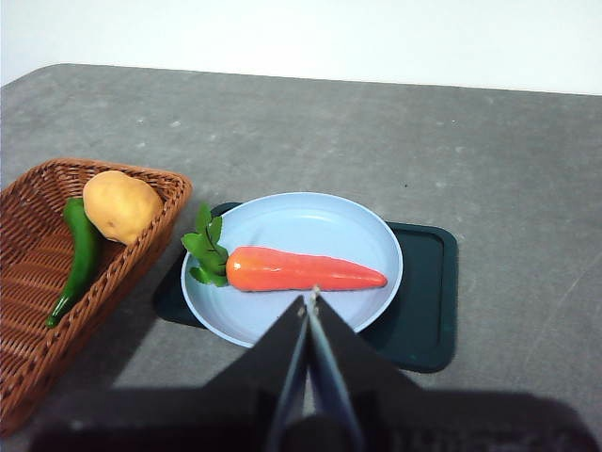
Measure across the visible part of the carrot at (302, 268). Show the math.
True size ≈ 12.3 cm
Opposite edges: (226, 268), (368, 268)
Size in the image = 368 - 226 = 142 px
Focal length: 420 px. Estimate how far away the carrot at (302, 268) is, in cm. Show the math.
Distance from the camera = focal length * true size / size in the image = 420 * 12.3 / 142 = 36.4 cm
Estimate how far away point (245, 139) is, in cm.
61.2
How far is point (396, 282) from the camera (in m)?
0.352
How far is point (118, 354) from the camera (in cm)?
35.5
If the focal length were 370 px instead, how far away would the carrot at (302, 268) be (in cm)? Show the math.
Distance from the camera = focal length * true size / size in the image = 370 * 12.3 / 142 = 32.0 cm
